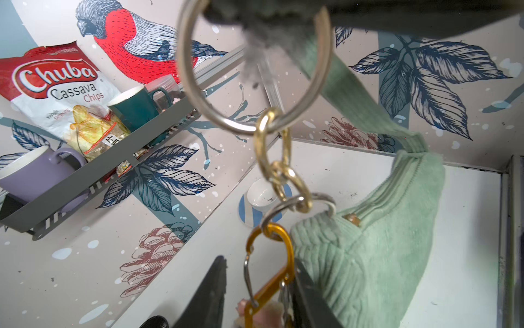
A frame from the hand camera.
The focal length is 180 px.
Relative to my fingers, the gold carabiner at (284, 276) is on my right.
